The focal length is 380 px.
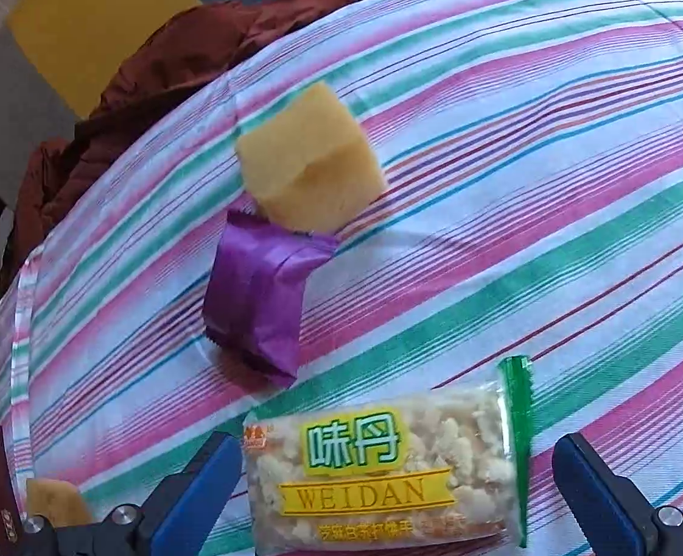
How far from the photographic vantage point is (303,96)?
17.4 centimetres

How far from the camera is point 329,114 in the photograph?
158mm

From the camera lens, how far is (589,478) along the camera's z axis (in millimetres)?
69

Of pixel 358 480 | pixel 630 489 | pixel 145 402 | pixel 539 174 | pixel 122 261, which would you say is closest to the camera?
pixel 630 489

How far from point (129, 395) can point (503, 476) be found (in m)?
0.20

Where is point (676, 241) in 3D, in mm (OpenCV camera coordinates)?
(136, -21, 108)

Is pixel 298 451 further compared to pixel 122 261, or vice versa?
pixel 122 261

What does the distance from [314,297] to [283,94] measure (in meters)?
0.16

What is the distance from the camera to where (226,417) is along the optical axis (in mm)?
159

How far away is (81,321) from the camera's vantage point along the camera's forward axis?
0.793 ft

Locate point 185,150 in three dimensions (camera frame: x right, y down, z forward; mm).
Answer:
(-121, -99, 259)

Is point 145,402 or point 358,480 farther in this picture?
point 145,402

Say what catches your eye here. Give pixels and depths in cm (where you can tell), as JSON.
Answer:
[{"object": "clear WEIDAN snack packet", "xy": [389, 483]}, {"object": "purple snack pouch", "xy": [262, 294], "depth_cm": 13.7}]

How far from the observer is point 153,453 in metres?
0.17

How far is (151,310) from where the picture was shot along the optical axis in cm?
20.8

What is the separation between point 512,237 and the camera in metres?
0.14

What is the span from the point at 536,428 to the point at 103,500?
24.9cm

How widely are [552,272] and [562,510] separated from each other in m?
0.09
